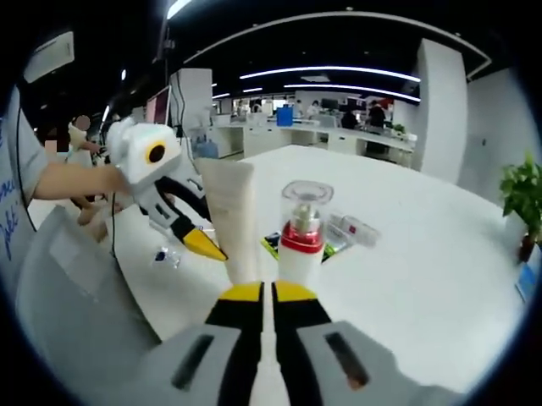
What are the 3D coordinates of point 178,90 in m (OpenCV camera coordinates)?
(-2.301, -2.820, 3.453)

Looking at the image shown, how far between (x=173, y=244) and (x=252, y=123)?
306.5 centimetres

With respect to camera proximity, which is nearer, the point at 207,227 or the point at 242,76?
the point at 207,227

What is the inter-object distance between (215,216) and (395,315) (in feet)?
0.887

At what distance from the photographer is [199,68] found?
11.684ft

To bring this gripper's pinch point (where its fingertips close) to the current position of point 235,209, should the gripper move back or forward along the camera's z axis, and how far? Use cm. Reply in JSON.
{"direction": "forward", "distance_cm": 2.3}

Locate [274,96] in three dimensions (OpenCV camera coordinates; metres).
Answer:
(0.199, -3.476, 5.120)

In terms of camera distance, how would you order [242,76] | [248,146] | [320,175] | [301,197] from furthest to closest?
1. [242,76]
2. [248,146]
3. [320,175]
4. [301,197]

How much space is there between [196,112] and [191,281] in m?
4.751

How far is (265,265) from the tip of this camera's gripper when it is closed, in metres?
0.159

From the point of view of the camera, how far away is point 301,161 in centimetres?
80.2

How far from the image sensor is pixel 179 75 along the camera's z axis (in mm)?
3258

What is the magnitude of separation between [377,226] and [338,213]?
0.341 ft

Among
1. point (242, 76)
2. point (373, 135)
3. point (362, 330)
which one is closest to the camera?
point (362, 330)

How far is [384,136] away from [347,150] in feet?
4.136

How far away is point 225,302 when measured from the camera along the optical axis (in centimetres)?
7.7

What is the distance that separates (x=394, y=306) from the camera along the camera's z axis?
17.6 centimetres

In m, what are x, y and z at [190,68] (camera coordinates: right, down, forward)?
(-2.071, -3.501, 3.375)

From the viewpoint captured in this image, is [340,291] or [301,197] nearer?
[301,197]

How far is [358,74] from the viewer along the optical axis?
3.629m

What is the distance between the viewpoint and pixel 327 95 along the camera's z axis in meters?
4.520

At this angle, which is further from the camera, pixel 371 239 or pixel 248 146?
pixel 248 146

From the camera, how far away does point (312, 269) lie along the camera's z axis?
0.485 ft

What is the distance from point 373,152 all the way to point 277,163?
2692 millimetres

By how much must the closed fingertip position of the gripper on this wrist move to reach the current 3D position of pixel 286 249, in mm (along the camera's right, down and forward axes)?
(4, -14, 20)

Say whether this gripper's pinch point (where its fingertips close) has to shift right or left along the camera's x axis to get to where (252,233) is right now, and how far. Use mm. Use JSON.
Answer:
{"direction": "left", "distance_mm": 27}

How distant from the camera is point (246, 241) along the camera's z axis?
0.548ft
